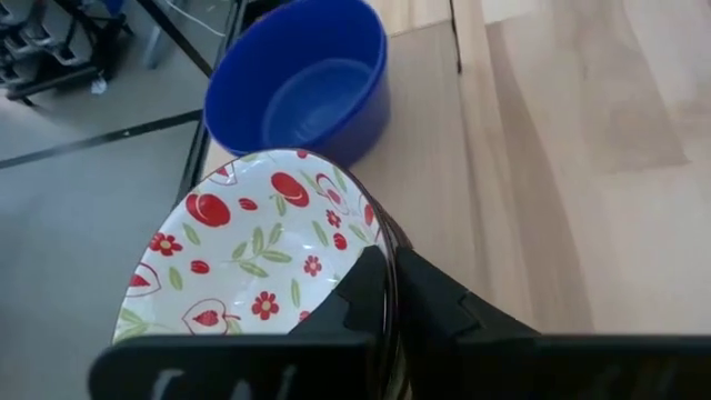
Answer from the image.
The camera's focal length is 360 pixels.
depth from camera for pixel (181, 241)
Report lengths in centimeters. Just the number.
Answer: 15.1
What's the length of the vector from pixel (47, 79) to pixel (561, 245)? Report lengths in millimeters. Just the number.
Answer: 3222
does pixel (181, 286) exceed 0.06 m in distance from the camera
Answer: yes
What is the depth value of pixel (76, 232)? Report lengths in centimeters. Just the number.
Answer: 182.6
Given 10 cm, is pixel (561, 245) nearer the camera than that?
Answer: no
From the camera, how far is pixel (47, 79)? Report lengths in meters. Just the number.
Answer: 2.391
